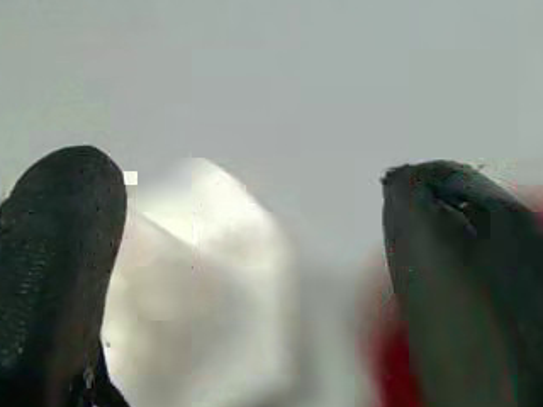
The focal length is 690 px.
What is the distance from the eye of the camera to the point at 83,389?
0.076 metres

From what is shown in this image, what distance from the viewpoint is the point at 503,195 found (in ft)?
0.287

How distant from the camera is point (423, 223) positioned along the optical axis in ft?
0.294

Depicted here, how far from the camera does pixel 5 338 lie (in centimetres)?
6.0

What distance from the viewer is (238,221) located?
27.2cm

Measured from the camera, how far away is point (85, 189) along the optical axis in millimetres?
84

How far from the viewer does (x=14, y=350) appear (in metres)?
0.059
